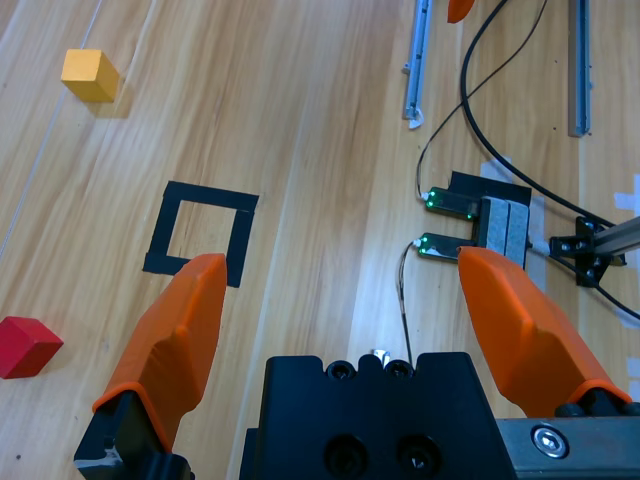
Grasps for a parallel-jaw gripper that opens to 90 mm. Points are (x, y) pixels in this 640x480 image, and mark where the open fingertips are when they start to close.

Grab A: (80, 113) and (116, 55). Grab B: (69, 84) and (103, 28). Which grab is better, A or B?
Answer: A

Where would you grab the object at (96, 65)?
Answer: [[71, 98], [122, 69]]

